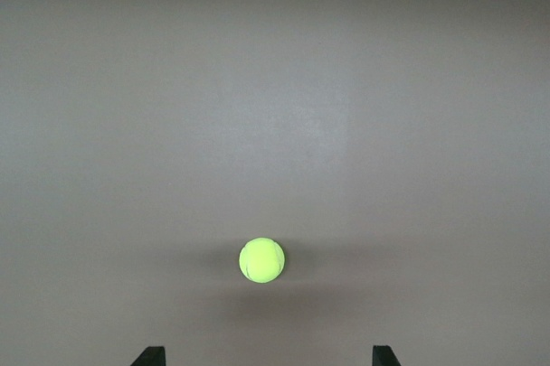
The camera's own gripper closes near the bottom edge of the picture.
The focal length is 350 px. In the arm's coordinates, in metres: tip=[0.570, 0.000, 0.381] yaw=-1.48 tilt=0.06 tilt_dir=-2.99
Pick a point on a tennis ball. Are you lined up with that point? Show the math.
Tennis ball: pixel (262, 260)
Where the gripper would land: (284, 226)
Offset right in the image ≈ -0.030 m
Offset up in the image ≈ -0.037 m
Image right, in the arm's axes = (cos(yaw), sin(yaw)) = (cos(-1.48), sin(-1.48)) = (0.091, -0.996)
Image up, in the arm's axes = (-sin(yaw), cos(yaw)) = (0.996, 0.091)
Move = offset right × image right + offset up × image up = -0.030 × (0.091, -0.996) + (-0.037) × (0.996, 0.091) = (-0.040, 0.027) m
Target = tip + move = (0.570, 0.000) + (-0.040, 0.027) = (0.530, 0.027) m
Length of the move = √((-0.040)² + 0.027²) = 0.048 m
Lined up (within 0.02 m)? 0.048 ≥ 0.02, so no
